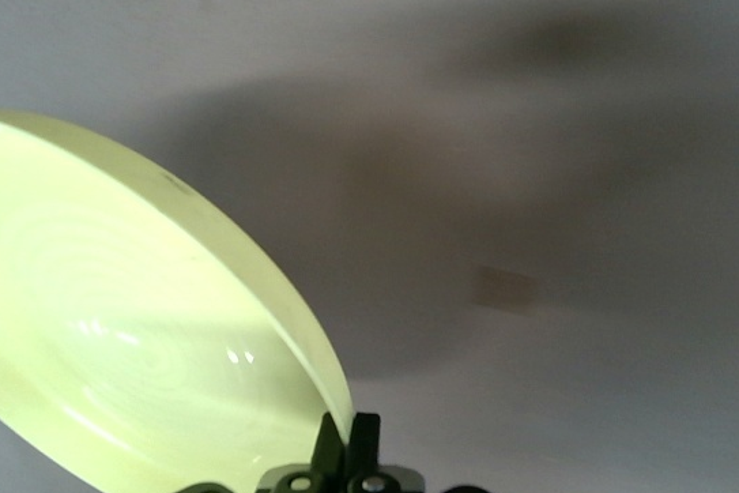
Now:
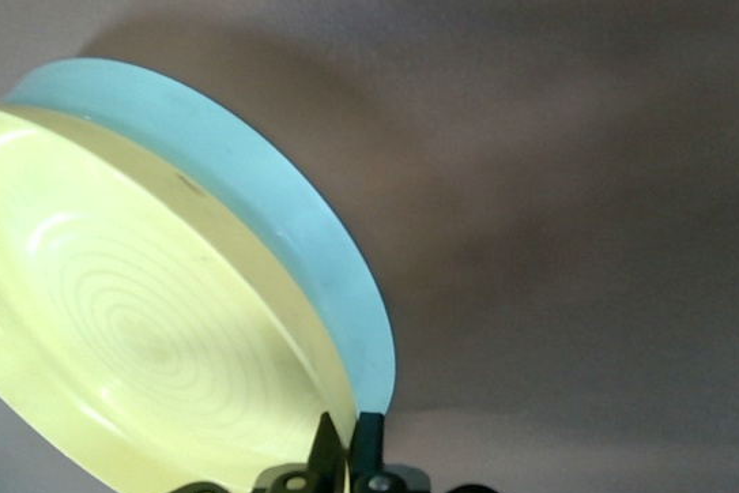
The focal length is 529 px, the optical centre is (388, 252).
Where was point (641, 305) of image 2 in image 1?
hidden
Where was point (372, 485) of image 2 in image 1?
on the gripper
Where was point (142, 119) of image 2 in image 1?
hidden
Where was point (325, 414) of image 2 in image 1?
on the gripper
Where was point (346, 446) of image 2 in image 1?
on the gripper
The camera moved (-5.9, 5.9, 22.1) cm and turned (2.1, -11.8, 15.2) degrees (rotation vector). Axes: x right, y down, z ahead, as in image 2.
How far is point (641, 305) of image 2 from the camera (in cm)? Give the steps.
Match in image 1: hidden, so can't triangulate
Depth ≈ 13.1 cm
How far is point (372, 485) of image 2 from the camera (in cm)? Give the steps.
Match in image 1: it moves with the camera, so can't triangulate
Depth ≈ 11.6 cm
